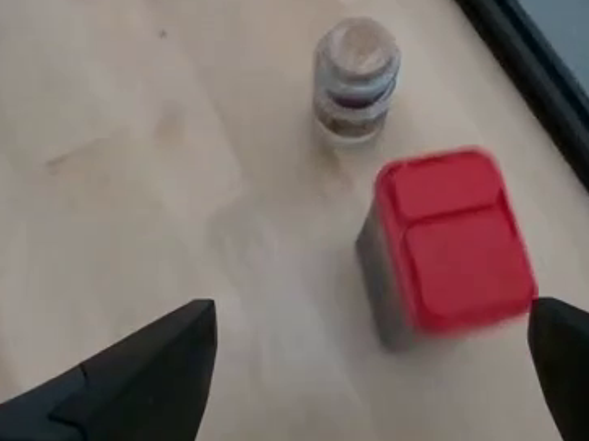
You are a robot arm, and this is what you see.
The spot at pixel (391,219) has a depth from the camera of 18.9 cm.
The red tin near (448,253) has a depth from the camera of 18.1 cm.
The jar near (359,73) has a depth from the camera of 23.1 cm.
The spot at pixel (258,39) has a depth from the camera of 30.8 cm.
